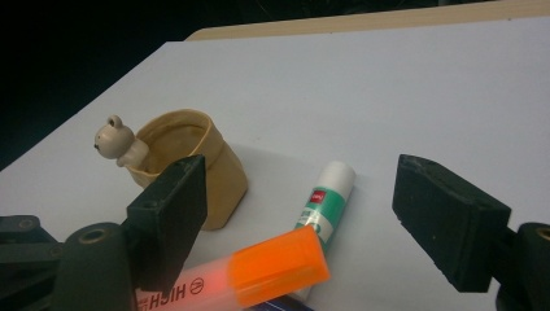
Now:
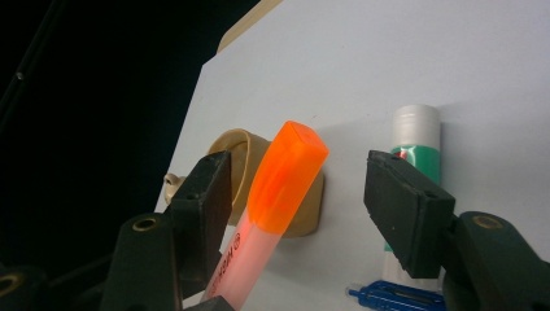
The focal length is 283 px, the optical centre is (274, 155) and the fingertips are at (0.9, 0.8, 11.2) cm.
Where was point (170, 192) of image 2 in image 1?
[108, 135]
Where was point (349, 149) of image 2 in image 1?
[278, 177]
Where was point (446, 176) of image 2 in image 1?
[342, 223]
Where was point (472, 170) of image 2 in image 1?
[361, 226]
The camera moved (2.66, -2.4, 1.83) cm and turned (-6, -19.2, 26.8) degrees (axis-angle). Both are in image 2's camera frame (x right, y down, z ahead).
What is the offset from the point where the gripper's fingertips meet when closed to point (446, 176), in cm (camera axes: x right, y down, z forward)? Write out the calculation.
Same point in image 1: (342, 223)
Lens distortion: small
Without the rotation = (342, 223) rotated by (6, 19.2, -26.8) degrees = (472, 134)
Parallax in y = 134 - 176 = -42 px
Pixels from centre = 134 - 155 = -21 px
Depth = (focal length · move down - pixels from centre · move ahead) / parallax = (283 · (-2.4) - (-21) · 1.83) / (-42) = (-679.2 - (-38.43)) / (-42) = -640.77 / (-42) = 15.3 cm
Right of the camera ≈ 9.5 cm
Down from the camera ≈ 1.2 cm
From the fingertips = (right, down, depth) - fingertips = (9.5, 1.2, 15.3) - (0.9, 0.8, 11.2) = (8.6, 0.4, 4.1) cm
Between the fingers? no
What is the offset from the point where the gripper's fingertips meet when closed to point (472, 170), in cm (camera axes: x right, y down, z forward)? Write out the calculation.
Same point in image 1: (361, 226)
Lens distortion: small
Without the rotation = (361, 226) rotated by (6, 19.2, -26.8) degrees = (498, 127)
Parallax in y = 127 - 170 = -43 px
Pixels from centre = 127 - 155 = -28 px
Depth = (focal length · move down - pixels from centre · move ahead) / parallax = (283 · (-2.4) - (-28) · 1.83) / (-43) = (-679.2 - (-51.24)) / (-43) = -627.96 / (-43) = 14.6 cm
Right of the camera ≈ 10.4 cm
Down from the camera ≈ 0.8 cm
From the fingertips = (right, down, depth) - fingertips = (10.4, 0.8, 14.6) - (0.9, 0.8, 11.2) = (9.5, 0.0, 3.4) cm
Between the fingers? no
